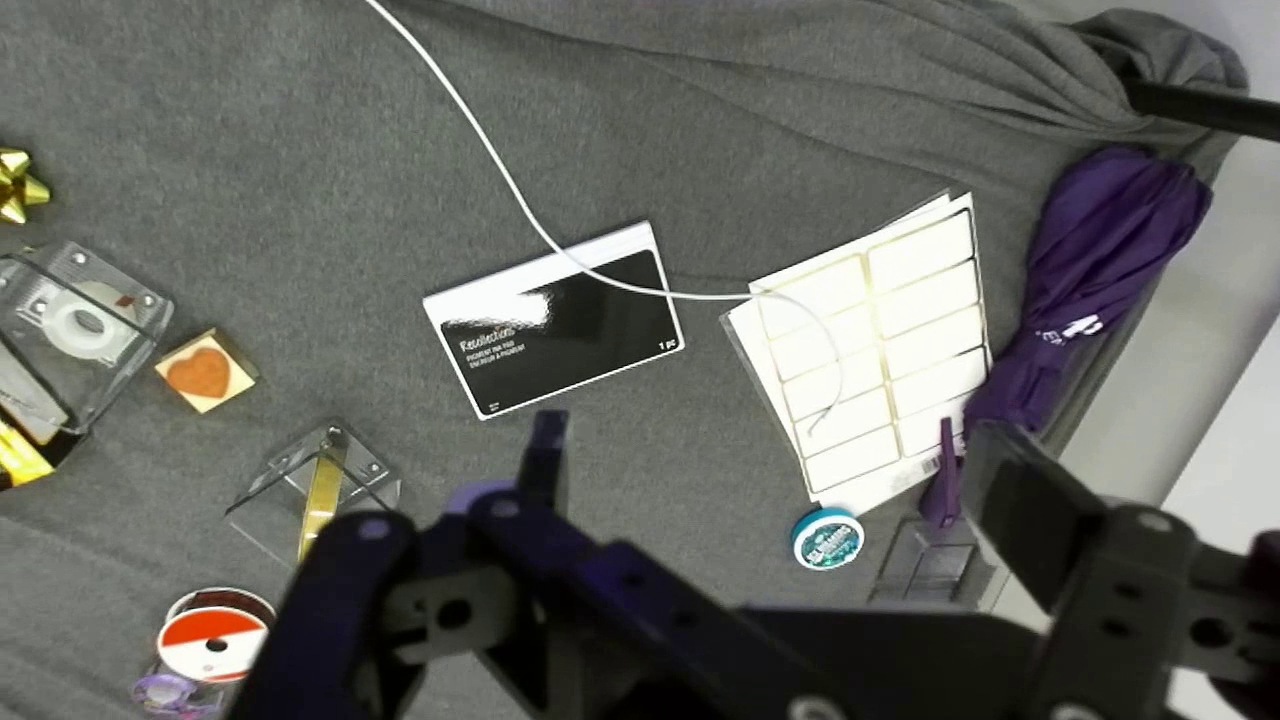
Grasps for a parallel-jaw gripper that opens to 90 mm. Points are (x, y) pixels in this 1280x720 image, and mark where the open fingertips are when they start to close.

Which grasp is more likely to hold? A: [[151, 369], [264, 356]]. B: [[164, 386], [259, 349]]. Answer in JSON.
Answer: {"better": "B", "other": "blocked"}

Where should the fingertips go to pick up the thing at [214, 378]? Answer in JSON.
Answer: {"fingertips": [[177, 399], [244, 332]]}

